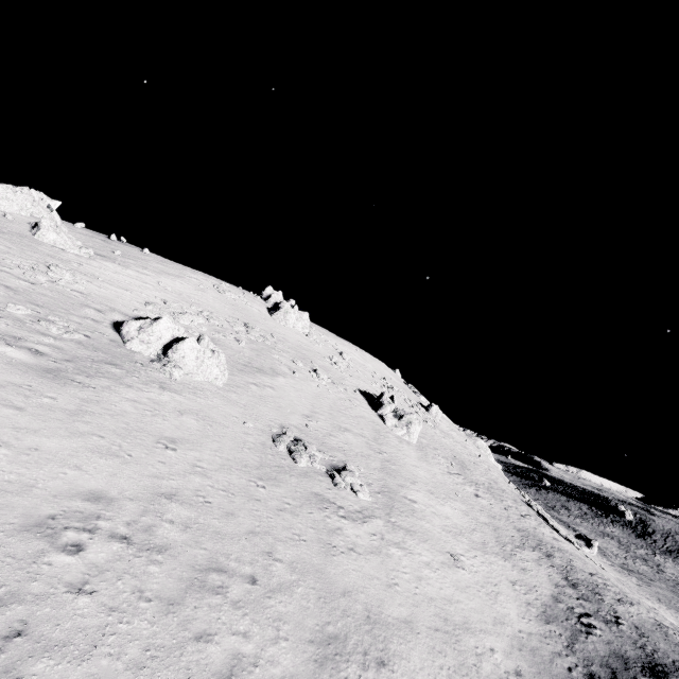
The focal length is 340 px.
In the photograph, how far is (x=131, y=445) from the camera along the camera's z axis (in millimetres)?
13703

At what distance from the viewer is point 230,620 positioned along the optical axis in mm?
9422

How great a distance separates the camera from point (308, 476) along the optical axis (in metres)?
19.0

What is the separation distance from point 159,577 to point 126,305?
23.4 meters

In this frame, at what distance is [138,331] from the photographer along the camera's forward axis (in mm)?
21672

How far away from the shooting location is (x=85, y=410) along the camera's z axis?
14.2 metres

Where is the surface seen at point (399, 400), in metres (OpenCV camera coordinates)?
(9.63, 9.80, 54.56)

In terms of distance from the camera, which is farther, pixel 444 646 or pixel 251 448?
pixel 251 448

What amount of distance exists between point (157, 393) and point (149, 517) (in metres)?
8.57

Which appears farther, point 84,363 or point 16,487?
point 84,363

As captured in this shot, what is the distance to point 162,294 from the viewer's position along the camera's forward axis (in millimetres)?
33688

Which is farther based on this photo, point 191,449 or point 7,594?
point 191,449

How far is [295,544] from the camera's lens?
1356cm

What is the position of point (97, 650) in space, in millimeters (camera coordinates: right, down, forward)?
(-5177, 6650, 7250)

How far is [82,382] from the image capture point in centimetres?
1579

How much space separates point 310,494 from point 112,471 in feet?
29.9

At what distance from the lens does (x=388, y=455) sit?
29422 mm

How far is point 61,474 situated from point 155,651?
6225 millimetres

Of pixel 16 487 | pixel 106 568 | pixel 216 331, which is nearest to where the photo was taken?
pixel 106 568

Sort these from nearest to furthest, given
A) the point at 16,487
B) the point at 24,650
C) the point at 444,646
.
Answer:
the point at 24,650, the point at 16,487, the point at 444,646

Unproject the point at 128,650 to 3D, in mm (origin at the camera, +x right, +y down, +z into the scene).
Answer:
(-4684, 6925, 7551)

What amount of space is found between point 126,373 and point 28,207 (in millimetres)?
31874

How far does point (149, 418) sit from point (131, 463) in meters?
3.38
